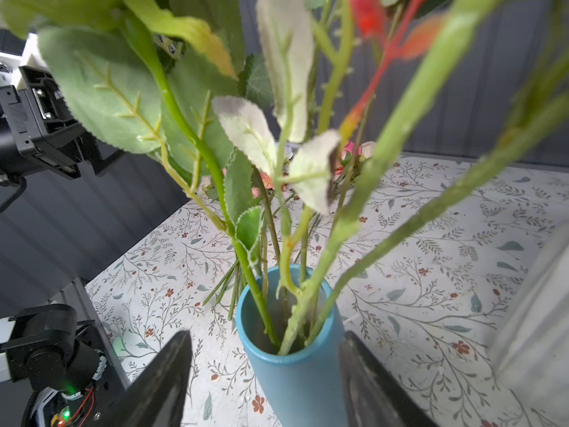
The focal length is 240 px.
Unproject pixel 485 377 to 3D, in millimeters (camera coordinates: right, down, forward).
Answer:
(225, 173, 294)

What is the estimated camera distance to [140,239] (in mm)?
711

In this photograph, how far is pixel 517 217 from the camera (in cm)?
43.1

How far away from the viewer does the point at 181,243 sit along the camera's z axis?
1.937 ft

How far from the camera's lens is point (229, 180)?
0.103 metres

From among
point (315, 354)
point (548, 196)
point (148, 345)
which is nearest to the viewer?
point (315, 354)

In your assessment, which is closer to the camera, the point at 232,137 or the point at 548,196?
the point at 232,137

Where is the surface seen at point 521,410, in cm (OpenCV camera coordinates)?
(24.1, 18.8, 27.2)

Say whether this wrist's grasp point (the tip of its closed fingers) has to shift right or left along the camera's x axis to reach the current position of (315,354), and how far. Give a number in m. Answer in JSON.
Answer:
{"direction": "right", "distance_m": 0.027}

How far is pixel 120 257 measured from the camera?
61.3 cm

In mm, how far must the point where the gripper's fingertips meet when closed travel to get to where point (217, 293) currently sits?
397

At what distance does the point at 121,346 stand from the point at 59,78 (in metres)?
0.490

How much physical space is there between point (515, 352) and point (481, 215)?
26.1cm

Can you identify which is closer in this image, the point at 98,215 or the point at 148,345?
the point at 148,345

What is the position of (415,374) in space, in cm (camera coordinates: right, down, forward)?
(15.8, 18.2, 31.0)

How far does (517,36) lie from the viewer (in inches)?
17.12

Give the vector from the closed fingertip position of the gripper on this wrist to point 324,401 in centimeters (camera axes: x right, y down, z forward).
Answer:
(3.7, 7.8, 8.3)

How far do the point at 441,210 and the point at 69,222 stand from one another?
0.766 meters

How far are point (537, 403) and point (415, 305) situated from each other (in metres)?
0.131

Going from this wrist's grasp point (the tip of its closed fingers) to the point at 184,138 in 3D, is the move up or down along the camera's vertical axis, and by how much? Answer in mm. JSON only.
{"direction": "up", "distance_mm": 78}

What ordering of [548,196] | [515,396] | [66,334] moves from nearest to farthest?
[515,396]
[66,334]
[548,196]

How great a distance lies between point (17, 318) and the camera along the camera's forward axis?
0.312m

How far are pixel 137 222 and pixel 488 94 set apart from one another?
90.4cm

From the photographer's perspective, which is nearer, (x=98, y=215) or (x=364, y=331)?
(x=364, y=331)

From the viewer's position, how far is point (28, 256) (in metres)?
0.518

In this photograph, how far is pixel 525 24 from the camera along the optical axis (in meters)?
0.421

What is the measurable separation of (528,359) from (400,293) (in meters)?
0.151
